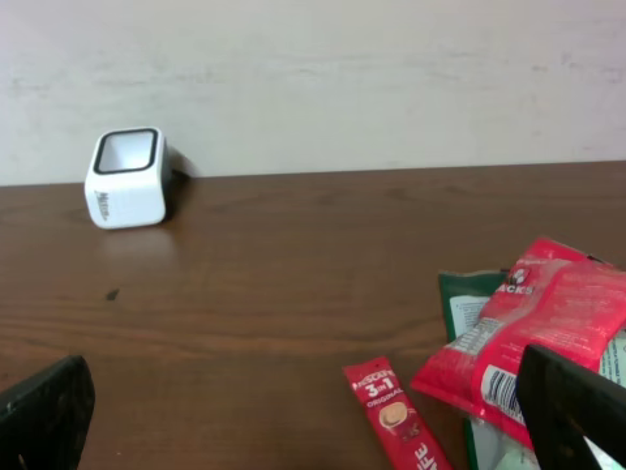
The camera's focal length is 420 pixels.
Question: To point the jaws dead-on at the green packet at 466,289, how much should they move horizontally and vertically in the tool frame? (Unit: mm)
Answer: You'd move 147 millimetres right and 127 millimetres down.

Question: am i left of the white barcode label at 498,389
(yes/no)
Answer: yes

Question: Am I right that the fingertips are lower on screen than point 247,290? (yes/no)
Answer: Yes.

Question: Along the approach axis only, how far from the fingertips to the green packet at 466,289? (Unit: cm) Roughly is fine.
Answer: 25 centimetres in the pointing direction.

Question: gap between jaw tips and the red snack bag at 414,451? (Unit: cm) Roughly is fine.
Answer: 18 centimetres.

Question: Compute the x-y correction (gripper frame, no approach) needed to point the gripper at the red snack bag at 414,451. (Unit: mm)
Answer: You'd move 66 millimetres right and 140 millimetres down.

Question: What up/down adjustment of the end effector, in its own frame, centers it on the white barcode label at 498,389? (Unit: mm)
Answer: Move 102 millimetres down.

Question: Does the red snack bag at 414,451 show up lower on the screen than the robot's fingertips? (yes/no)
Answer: Yes.

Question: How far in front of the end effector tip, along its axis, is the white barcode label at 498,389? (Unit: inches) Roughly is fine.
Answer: Estimated 4 inches.

